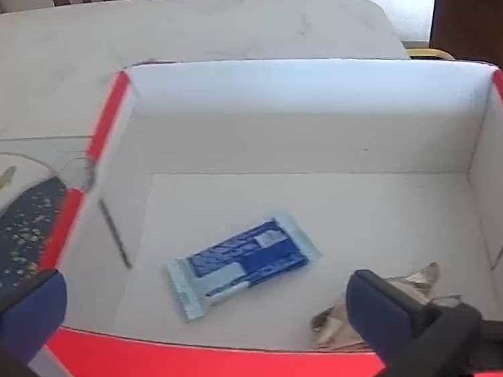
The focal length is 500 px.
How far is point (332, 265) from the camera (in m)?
0.345
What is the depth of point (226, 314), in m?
0.326
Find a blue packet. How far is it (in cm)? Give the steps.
Position in the image: (278, 247)
Edges: (176, 293), (306, 235)
Span in pixels = √((306 − 176)² + (293 − 235)²) = 142 px
True span ≈ 10.0 cm
Depth = focal length × true span / span in pixels = 500 × 10.0 / 142 = 35.2 cm
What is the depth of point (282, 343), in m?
0.305
